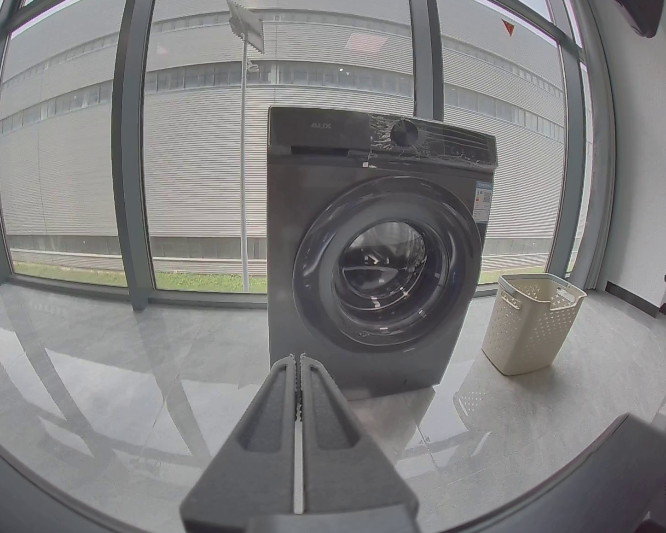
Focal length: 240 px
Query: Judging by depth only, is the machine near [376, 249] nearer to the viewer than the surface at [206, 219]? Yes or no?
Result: yes
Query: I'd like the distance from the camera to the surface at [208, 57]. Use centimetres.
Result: about 76.3 cm
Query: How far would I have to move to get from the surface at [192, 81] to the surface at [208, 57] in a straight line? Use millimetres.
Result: about 141 mm
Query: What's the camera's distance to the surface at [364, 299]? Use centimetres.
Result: about 66.5 cm
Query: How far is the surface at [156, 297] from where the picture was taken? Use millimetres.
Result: about 1082 mm
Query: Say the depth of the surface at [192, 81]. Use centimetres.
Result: about 79.2 cm
